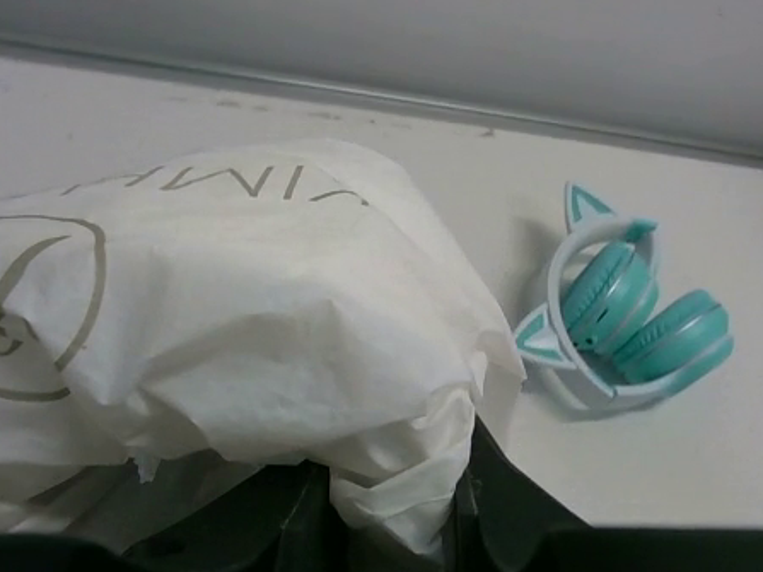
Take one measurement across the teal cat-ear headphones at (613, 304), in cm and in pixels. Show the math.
True size ~ 14.0 cm
Edges: (545, 270), (725, 360)
Size in pixels = sqrt((725 - 545)**2 + (360 - 270)**2) = 201 px
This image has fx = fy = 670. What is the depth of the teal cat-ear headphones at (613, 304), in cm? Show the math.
Distance from the camera = focal length * true size / size in pixels = 670 * 14.0 / 201 = 46.7 cm
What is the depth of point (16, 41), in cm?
51.9
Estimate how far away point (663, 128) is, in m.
0.699
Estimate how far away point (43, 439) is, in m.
0.106
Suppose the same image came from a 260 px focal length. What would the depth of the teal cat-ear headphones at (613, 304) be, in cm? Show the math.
Distance from the camera = focal length * true size / size in pixels = 260 * 14.0 / 201 = 18.1 cm
